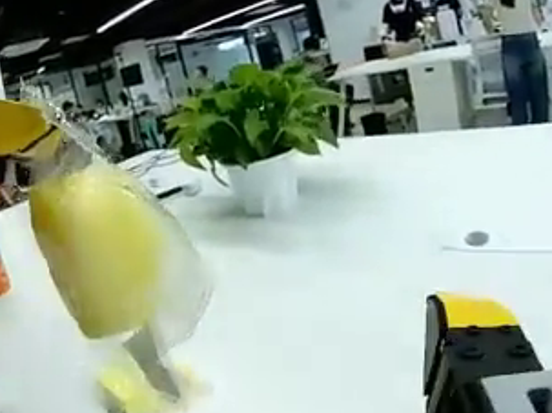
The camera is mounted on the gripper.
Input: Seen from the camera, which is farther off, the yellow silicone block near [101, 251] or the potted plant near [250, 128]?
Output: the potted plant
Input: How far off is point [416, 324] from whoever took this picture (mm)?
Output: 424 mm
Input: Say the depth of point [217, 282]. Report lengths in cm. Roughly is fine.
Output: 62 cm
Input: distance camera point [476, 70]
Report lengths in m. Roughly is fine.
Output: 2.73 m
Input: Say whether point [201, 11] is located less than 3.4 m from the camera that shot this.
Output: no
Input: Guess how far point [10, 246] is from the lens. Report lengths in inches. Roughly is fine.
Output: 37 in
